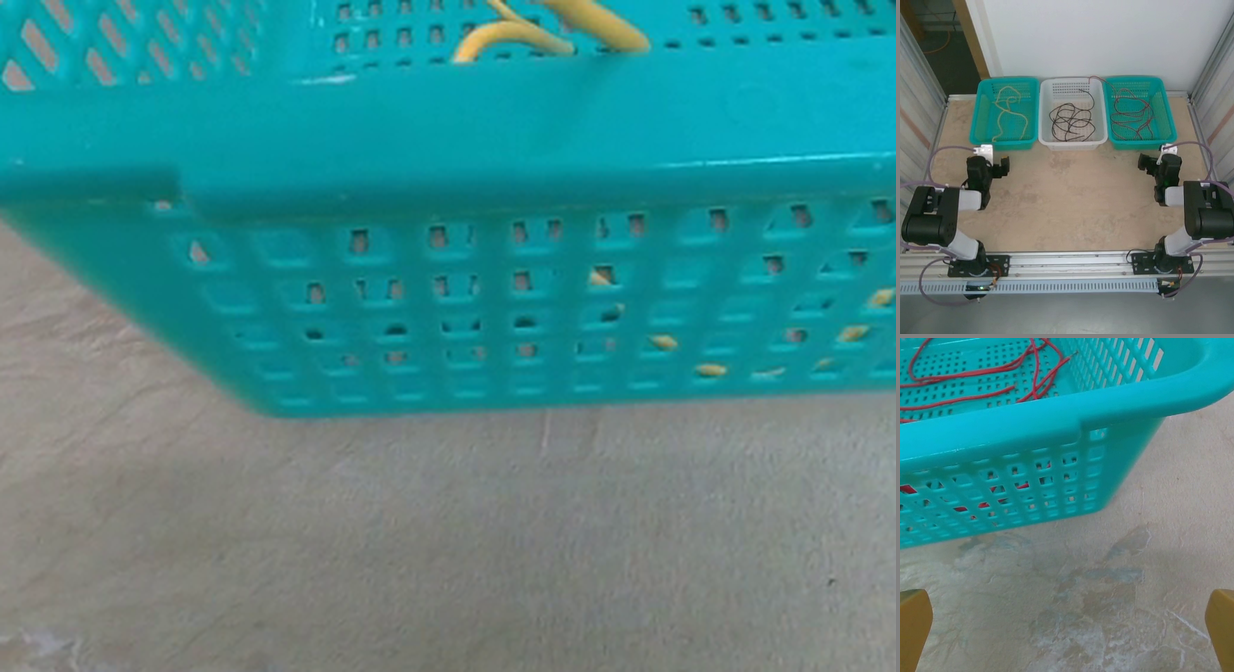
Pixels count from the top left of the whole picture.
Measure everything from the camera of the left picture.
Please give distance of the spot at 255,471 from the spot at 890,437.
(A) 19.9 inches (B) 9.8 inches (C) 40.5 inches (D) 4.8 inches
D
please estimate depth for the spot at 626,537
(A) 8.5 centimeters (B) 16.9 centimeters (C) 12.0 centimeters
B
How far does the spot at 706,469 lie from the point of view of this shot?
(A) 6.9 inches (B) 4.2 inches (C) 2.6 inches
A
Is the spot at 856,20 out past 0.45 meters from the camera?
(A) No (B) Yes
A
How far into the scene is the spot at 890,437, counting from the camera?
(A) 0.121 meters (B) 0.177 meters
B
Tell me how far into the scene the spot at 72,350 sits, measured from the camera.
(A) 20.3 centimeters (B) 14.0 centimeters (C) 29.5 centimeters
A
